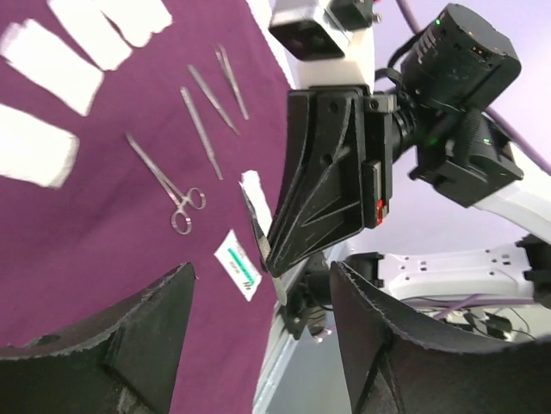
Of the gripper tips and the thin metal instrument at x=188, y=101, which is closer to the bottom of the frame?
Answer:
The gripper tips
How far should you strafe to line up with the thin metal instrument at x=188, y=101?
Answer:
Left 106 mm
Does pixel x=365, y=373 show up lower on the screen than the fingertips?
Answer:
Yes
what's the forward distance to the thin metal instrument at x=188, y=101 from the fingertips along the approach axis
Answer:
Around 302 mm
